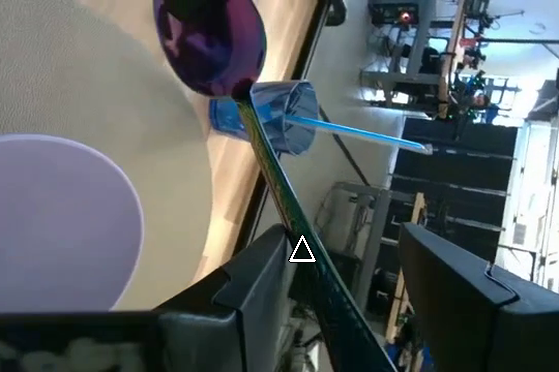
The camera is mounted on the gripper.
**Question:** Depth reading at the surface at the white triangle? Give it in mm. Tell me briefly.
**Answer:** Along the camera's viewing axis, the surface at the white triangle is 97 millimeters out.

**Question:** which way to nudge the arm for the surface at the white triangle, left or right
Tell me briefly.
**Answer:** The surface at the white triangle lies to the gripper's left.

